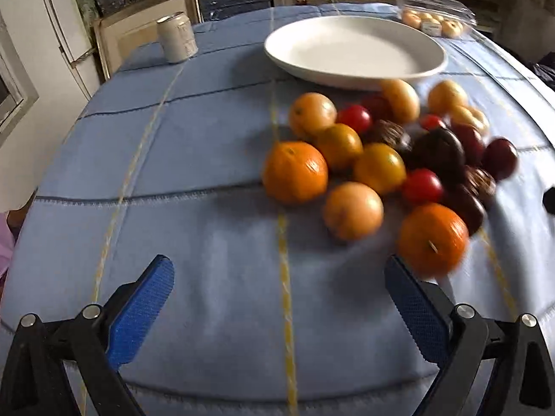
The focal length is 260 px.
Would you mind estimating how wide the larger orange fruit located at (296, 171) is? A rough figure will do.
2 in.

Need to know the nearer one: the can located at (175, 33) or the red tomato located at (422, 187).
The red tomato.

